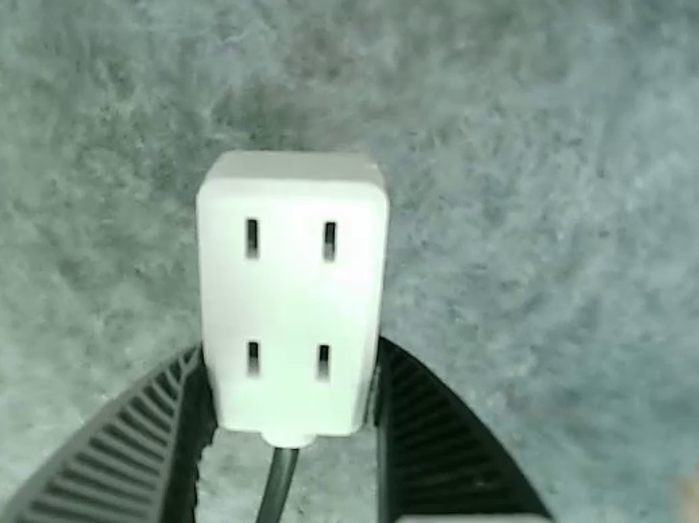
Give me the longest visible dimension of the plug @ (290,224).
5.8 cm

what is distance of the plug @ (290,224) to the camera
9.9 cm

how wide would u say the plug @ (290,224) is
3.2 cm

